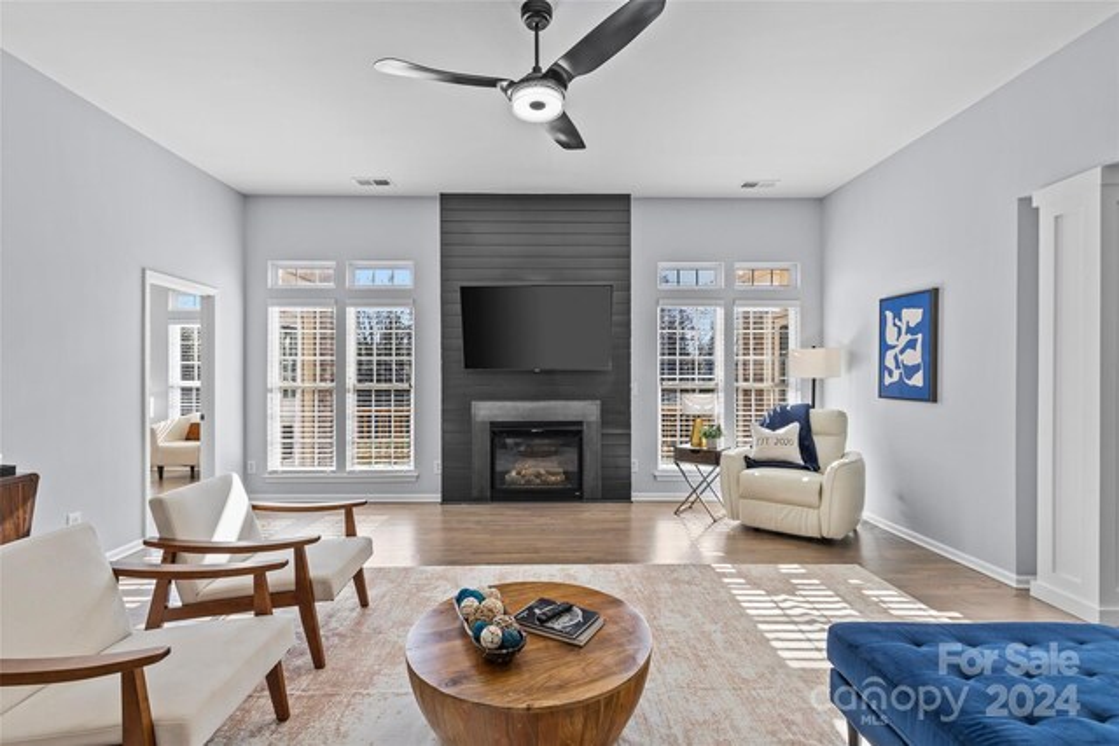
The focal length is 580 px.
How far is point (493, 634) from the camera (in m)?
1.846
